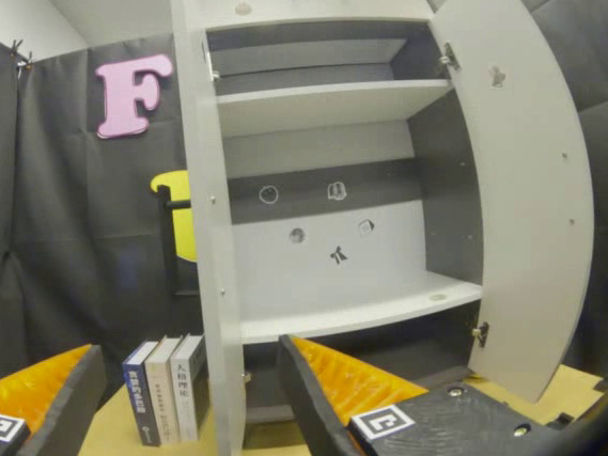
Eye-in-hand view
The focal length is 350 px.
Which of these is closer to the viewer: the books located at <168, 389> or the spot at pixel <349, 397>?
It's the spot at pixel <349, 397>.
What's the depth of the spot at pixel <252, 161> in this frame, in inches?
The spot at pixel <252, 161> sits about 28.4 in away.
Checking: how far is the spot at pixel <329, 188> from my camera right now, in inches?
I'd say 30.3 in.
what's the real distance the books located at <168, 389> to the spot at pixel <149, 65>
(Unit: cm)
That's roughly 105.6 cm.
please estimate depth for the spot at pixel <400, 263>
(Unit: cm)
I'd say 85.0 cm.
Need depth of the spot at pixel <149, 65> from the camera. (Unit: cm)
That's 90.9 cm.
